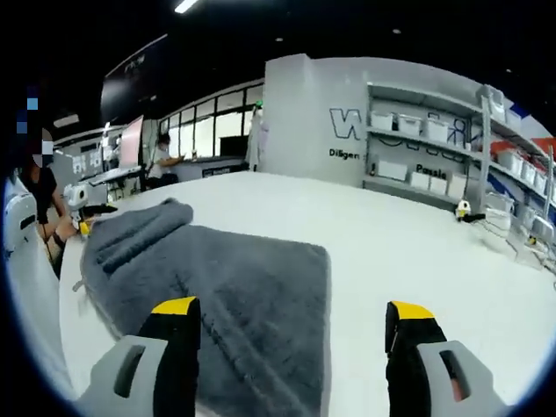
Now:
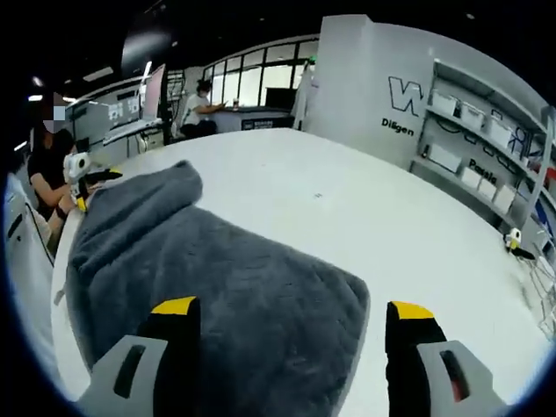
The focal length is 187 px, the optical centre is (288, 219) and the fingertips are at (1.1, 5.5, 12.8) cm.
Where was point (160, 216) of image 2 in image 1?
[165, 230]
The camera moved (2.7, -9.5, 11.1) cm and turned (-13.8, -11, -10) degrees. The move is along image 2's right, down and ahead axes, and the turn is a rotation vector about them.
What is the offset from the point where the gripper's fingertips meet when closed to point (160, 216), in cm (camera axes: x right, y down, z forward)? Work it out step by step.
In image 1: (165, 230)
Lens distortion: significant, but it mostly cancels in the depth
Without the rotation = (165, 230) rotated by (13.8, 11, 10) degrees = (212, 169)
Parallax in x = 212 - 160 = 52 px
Pixels from centre = 212 - 288 = -76 px
Depth = (focal length · move right - pixels from centre · move ahead) / parallax = (187 · 2.7 - (-76) · 11.1) / 52 = (504.9 - (-843.6)) / 52 = 1348.5 / 52 = 25.9 cm
Right of the camera ≈ -21.4 cm
Down from the camera ≈ -0.6 cm
Offset = (right, down, depth) - fingertips = (-21.4, -0.6, 25.9) - (1.1, 5.5, 12.8) = (-22.5, -6.1, 13.1) cm
Between the fingers? no
